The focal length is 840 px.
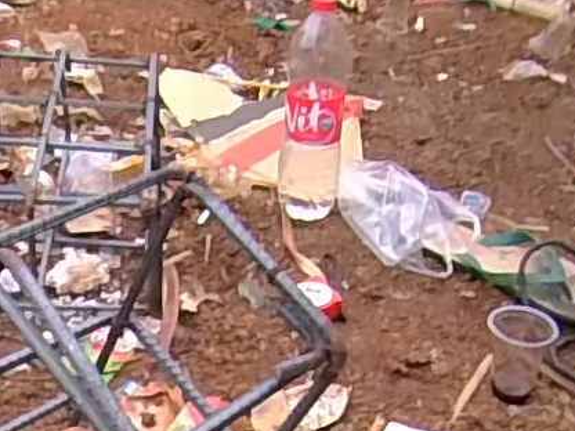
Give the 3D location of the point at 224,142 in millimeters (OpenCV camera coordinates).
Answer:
(-102, -117, 1361)

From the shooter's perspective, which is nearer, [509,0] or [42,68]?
[42,68]

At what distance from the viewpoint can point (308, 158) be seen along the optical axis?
3.917 ft

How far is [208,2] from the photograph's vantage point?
1.89 metres

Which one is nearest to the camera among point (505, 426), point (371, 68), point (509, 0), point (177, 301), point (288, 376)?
point (288, 376)

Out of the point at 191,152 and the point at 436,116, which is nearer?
the point at 191,152

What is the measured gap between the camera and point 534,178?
55.78 inches

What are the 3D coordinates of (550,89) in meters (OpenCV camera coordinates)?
(0.532, -0.256, 1.728)

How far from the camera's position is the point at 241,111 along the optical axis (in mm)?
1475

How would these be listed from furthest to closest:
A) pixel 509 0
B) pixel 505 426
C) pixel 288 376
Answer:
1. pixel 509 0
2. pixel 505 426
3. pixel 288 376

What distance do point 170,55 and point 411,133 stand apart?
1.600 feet

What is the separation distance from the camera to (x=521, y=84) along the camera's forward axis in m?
1.73

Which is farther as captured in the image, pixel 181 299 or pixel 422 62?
pixel 422 62

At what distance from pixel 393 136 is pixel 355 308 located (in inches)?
20.17

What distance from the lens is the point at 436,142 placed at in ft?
4.85

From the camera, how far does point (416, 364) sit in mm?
989

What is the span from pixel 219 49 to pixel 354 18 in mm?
404

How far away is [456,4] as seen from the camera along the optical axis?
206.2 centimetres

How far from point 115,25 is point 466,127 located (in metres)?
0.71

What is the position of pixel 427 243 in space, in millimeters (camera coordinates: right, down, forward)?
(192, 39, 1165)

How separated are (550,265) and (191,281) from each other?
462 millimetres

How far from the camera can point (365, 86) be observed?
1689 mm

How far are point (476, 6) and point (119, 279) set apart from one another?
136.8 centimetres
